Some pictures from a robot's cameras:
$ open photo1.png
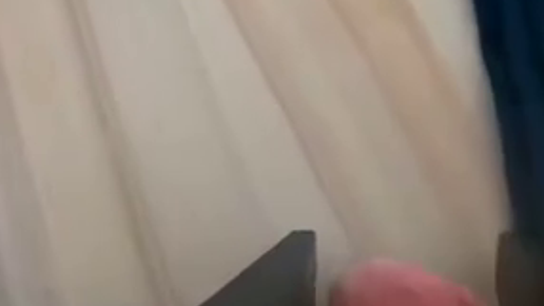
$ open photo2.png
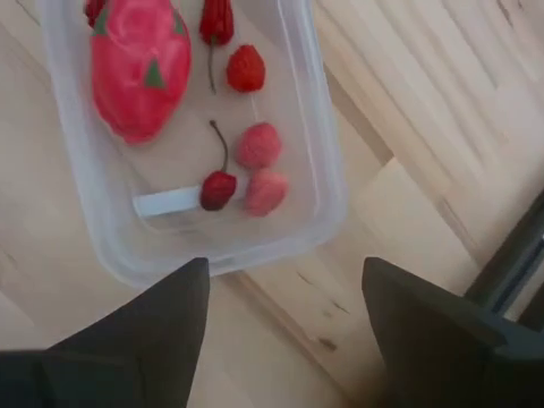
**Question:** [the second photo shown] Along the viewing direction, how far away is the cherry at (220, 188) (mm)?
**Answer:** around 203 millimeters

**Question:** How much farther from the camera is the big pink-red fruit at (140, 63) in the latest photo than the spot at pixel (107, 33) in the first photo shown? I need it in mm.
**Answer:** 46 millimeters

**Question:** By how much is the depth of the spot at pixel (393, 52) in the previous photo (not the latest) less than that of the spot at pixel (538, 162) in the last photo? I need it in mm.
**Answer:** 205 millimeters

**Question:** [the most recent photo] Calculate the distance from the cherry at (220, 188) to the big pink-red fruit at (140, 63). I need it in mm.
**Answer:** around 75 millimeters

